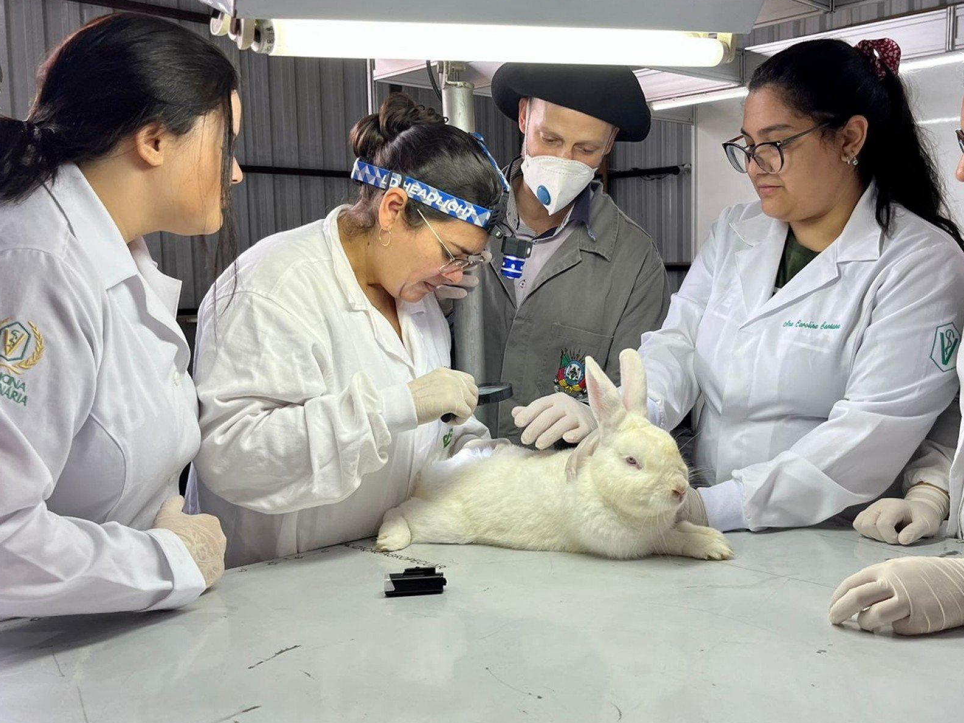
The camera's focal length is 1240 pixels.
Please identify which of the woman wearing eyeglasses at (814, 300) and the man wearing black hat at (569, 250) is nearest the camera. Answer: The woman wearing eyeglasses.
How far is the white latex glove at (918, 595) located from the black hat at (577, 93), in metres? Answer: Around 1.16 m.
From the camera's point of view, how much farther is the white n95 face mask at (555, 178) than the spot at pixel (861, 316), in metres? Answer: Around 0.35 m.
Which of the black hat at (577, 93) or the white latex glove at (918, 595) is the shorter distance from the camera? Answer: The white latex glove.
Could you work out the distance between the man wearing black hat at (569, 250) and the white n95 face mask at (555, 178), in metres? Answer: Around 0.16 m.
I want to know how far the spot at pixel (776, 344) is from the camera. In metres, please. Answer: Around 2.07 m.
How far is the spot at pixel (862, 58) from me, looking through this camera, in metres? Answer: Around 2.09 m.
Estimate how far from the lens the spot at pixel (567, 159) is. In metres, please. Answer: Around 2.37 m.
